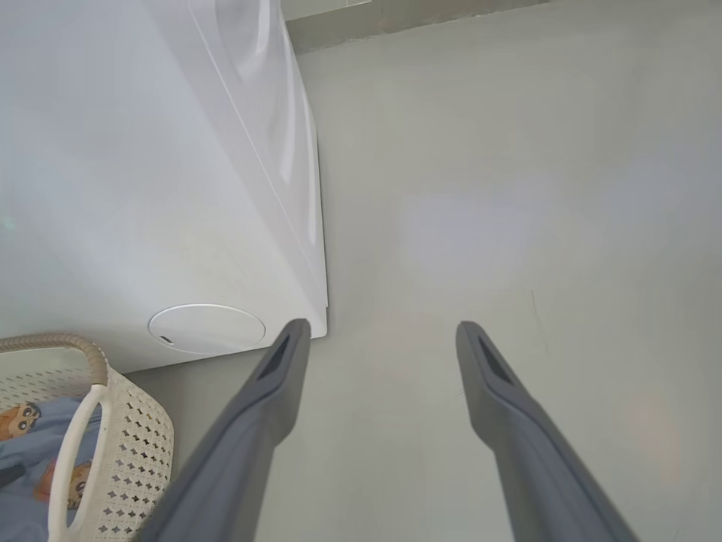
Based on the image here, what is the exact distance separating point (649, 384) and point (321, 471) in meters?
0.311

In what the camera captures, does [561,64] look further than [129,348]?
Yes

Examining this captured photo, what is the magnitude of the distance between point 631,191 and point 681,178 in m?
0.067

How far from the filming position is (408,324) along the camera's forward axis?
16.05 inches

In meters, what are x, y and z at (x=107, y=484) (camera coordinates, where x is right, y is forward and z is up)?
(-0.187, 0.273, -0.157)

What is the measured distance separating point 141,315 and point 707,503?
485 millimetres

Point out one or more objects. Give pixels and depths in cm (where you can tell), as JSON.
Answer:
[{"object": "dark strip", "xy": [402, 13]}, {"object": "round cover", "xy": [205, 329], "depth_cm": 35.0}]

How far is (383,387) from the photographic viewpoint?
374 mm

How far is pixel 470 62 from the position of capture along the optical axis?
692 millimetres

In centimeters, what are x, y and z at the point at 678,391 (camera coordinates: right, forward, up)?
(28.6, 32.3, -10.8)

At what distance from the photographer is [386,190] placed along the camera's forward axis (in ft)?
1.741

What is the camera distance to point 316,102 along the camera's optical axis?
2.289ft

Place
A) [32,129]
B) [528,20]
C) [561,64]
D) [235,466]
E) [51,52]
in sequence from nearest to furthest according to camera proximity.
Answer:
[235,466] → [51,52] → [32,129] → [561,64] → [528,20]

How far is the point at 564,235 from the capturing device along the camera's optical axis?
1.428 ft

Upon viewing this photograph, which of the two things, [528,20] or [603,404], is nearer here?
[603,404]

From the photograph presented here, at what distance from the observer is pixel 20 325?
1.043ft

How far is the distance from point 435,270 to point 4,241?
1.235 feet

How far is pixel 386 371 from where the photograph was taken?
383mm
